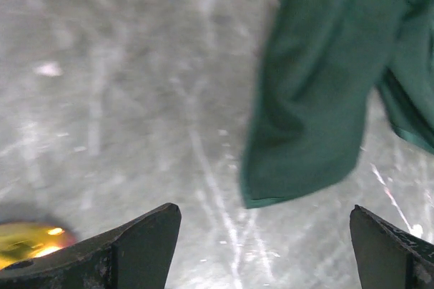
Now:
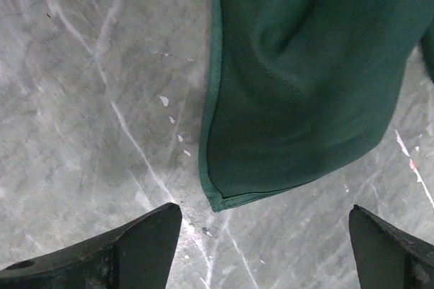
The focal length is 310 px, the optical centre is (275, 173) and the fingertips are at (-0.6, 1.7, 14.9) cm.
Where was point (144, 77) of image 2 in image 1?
[212, 118]
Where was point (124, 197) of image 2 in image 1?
[189, 192]
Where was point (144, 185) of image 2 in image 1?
[202, 185]
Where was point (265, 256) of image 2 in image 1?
[279, 250]
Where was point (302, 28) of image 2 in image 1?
[307, 91]
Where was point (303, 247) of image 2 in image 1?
[307, 248]
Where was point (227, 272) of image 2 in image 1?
[250, 259]
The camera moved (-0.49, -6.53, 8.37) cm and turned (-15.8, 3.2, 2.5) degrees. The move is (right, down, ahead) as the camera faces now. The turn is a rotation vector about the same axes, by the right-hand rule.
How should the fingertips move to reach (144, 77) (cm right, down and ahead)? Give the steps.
Same point in image 1: (212, 118)
Lens distortion: small
Without the rotation = (212, 118) rotated by (15.8, -3.2, -2.5) degrees = (182, 25)
Parallax in y = 25 − 77 = -52 px
Pixels from centre = 25 − 173 = -148 px
Depth = (focal length × move down − pixels from centre × move ahead) ÷ parallax = (310 × (-6.53) − (-148) × 8.37) ÷ (-52) = (-2024.3 − (-1238.76)) ÷ (-52) = -785.54 ÷ (-52) = 15.1 cm
Right of the camera = (x − centre x) × depth ÷ focal length = (144 − 275) × 15.1 ÷ 310 = -6.4 cm
Down from the camera = (y − centre y) × depth ÷ focal length = (77 − 173) × 15.1 ÷ 310 = -4.7 cm
From the fingertips = (right, down, depth) − fingertips = (-6.4, -4.7, 15.1) − (-0.6, 1.7, 14.9) = (-5.8, -6.4, 0.2) cm
Between the fingers? no
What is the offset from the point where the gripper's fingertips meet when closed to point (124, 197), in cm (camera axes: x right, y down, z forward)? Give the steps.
Same point in image 1: (189, 192)
Lens distortion: small
Without the rotation = (189, 192) rotated by (15.8, -3.2, -2.5) degrees = (167, 109)
Parallax in y = 109 − 197 = -88 px
Pixels from centre = 109 − 173 = -64 px
Depth = (focal length × move down − pixels from centre × move ahead) ÷ parallax = (310 × (-6.53) − (-64) × 8.37) ÷ (-88) = (-2024.3 − (-535.68)) ÷ (-88) = -1488.62 ÷ (-88) = 16.9 cm
Right of the camera = (x − centre x) × depth ÷ focal length = (124 − 275) × 16.9 ÷ 310 = -8.2 cm
Down from the camera = (y − centre y) × depth ÷ focal length = (197 − 173) × 16.9 ÷ 310 = 1.3 cm
From the fingertips = (right, down, depth) − fingertips = (-8.2, 1.3, 16.9) − (-0.6, 1.7, 14.9) = (-7.6, -0.4, 2.0) cm
Between the fingers? no
